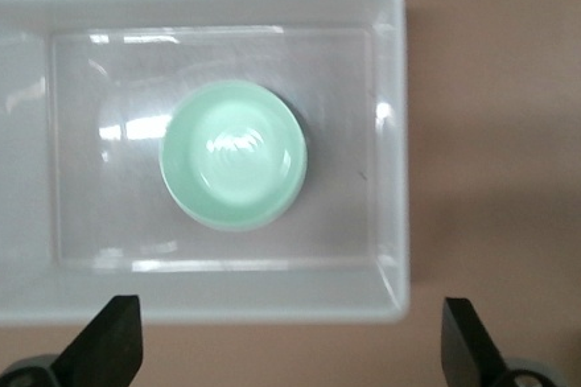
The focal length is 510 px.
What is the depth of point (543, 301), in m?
0.467
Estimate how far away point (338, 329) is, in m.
0.469
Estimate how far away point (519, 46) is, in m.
0.461
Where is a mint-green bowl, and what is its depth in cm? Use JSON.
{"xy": [233, 145], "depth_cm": 46.5}
